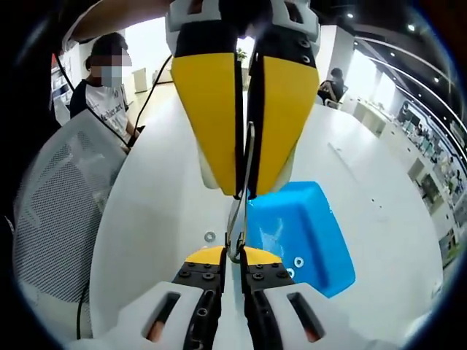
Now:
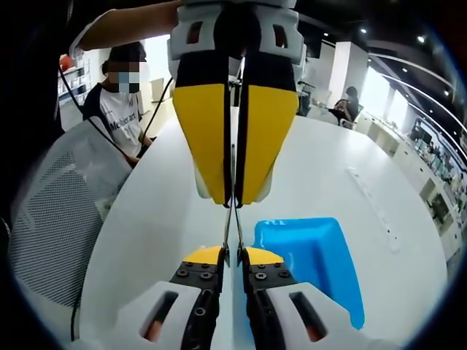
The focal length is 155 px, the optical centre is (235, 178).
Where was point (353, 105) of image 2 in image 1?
[338, 86]
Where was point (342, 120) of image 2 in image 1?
[327, 100]
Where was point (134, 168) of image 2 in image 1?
[127, 158]
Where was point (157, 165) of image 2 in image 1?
[151, 152]
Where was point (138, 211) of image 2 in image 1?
[137, 195]
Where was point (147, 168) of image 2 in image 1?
[142, 155]
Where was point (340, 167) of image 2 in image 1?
[325, 144]
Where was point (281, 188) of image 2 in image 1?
hidden
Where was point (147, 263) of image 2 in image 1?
[151, 243]
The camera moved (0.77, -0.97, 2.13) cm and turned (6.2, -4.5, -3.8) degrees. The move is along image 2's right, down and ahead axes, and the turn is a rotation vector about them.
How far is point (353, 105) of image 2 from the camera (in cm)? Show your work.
Same point in image 1: (338, 86)
Lens distortion: too large to triangulate
Depth ≈ 157.4 cm
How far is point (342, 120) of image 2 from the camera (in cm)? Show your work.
Same point in image 1: (327, 100)
Lens distortion: too large to triangulate
Depth ≈ 164.3 cm
